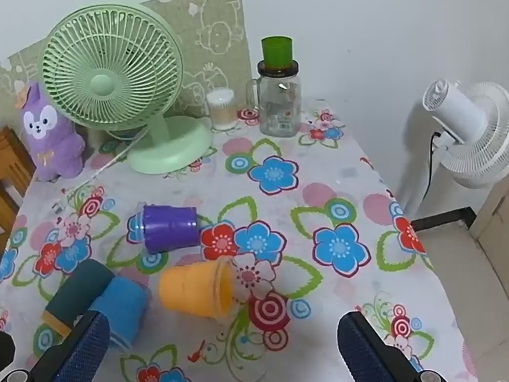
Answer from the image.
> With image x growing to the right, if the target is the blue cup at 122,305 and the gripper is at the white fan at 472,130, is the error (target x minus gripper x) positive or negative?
negative
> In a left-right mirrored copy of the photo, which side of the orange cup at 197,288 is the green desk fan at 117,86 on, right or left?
right
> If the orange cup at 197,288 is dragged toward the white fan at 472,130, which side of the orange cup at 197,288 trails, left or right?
left
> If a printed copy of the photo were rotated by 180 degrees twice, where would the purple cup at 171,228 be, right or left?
left
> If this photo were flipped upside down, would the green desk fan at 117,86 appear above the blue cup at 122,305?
no
